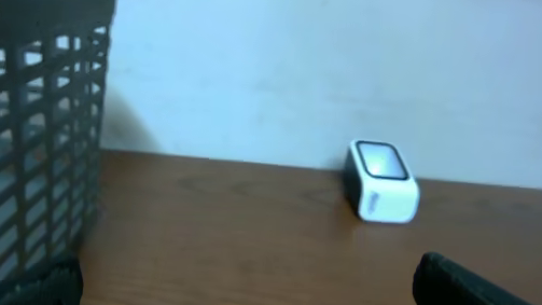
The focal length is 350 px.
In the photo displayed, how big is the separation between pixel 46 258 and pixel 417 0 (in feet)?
1.944

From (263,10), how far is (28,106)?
395 millimetres

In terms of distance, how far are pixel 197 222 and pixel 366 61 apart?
373 millimetres

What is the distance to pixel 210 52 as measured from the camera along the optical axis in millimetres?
543

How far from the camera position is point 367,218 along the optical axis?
531 mm

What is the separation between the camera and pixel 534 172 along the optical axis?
734 mm

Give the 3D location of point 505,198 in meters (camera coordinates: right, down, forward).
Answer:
(0.443, 0.087, 0.691)

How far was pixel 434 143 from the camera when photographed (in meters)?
0.676

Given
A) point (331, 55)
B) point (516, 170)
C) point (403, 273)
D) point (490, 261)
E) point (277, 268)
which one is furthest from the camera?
point (516, 170)

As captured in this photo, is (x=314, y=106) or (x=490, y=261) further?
(x=314, y=106)

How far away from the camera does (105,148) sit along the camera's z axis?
1.933 feet

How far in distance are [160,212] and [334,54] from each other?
0.365m

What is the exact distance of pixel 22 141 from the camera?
20.8cm

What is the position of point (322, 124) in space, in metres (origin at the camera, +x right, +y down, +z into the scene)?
(0.090, -0.050, 0.625)

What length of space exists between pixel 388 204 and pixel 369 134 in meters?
0.164

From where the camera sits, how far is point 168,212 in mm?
469

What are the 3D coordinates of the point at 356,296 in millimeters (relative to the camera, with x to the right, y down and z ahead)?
(93, 158, 392)

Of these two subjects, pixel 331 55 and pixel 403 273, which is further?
pixel 331 55

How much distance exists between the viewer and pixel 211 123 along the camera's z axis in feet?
1.955

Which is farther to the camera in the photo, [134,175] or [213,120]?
[213,120]

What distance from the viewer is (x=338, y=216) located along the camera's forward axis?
0.538 metres

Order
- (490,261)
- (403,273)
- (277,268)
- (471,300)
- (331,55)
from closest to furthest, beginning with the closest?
(471,300), (277,268), (403,273), (490,261), (331,55)
